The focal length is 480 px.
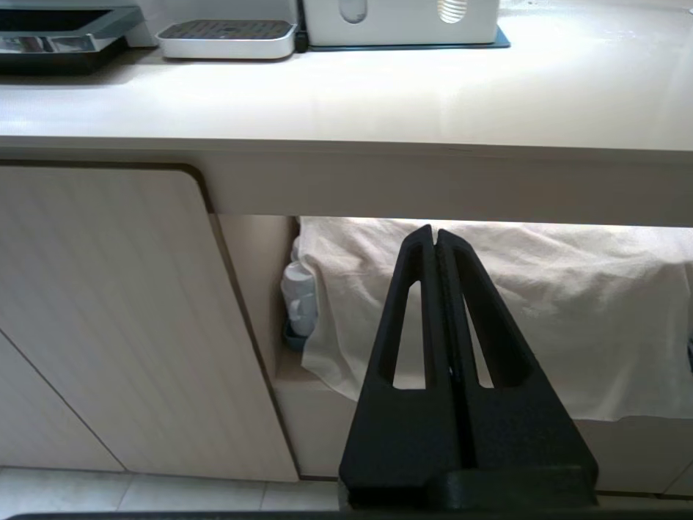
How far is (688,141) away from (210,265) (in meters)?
0.575

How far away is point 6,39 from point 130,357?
1.564 ft

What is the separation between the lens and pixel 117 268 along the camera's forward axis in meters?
0.673

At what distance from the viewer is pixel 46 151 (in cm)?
56.5

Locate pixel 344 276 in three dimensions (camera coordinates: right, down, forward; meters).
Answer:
(-0.002, 0.028, 0.825)

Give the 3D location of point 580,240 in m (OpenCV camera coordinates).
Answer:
(0.408, -0.034, 0.799)

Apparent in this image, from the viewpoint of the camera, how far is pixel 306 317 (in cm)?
84.7

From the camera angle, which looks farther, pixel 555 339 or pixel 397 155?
pixel 555 339

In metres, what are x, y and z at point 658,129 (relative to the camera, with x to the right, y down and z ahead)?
(0.337, -0.141, 0.485)

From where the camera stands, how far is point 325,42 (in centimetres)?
71.1

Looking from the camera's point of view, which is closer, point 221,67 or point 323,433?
point 221,67

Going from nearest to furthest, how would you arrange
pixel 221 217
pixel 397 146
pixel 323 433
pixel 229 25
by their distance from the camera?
1. pixel 397 146
2. pixel 221 217
3. pixel 229 25
4. pixel 323 433

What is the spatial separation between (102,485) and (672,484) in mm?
1310

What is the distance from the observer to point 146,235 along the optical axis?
62.4cm

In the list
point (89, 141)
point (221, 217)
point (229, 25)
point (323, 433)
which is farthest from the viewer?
point (323, 433)

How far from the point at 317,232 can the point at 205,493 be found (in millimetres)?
711

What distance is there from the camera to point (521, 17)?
0.804 metres

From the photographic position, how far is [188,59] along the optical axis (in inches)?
27.86

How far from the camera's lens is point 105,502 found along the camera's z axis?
116.2cm

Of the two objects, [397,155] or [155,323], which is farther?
[155,323]

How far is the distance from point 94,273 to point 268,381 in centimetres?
32.3

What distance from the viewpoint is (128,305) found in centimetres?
72.7

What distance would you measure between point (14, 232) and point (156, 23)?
35.2cm
